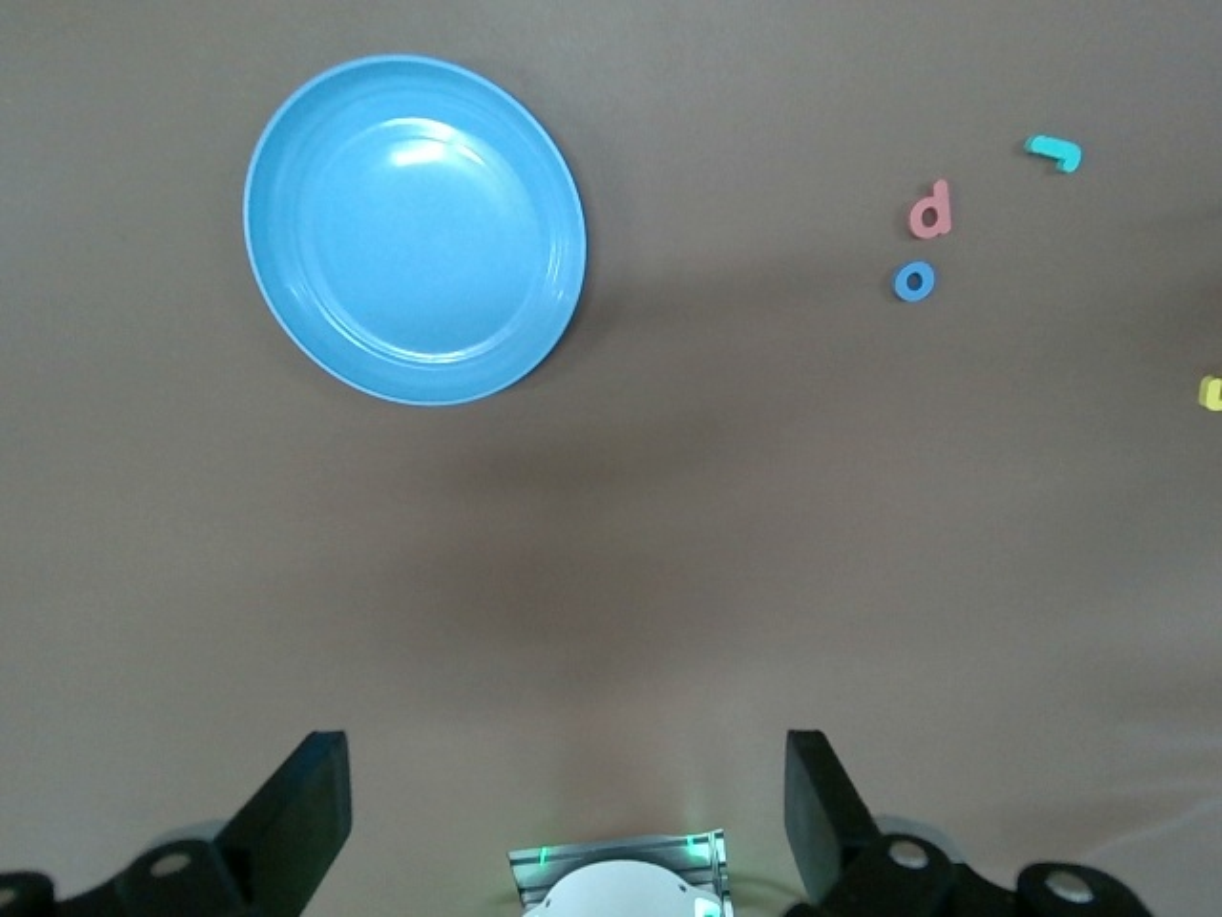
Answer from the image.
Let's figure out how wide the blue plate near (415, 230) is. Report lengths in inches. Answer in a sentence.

It's about 7.8 in across.

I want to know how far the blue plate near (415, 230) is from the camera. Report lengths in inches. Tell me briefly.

Maybe 17.6 in.

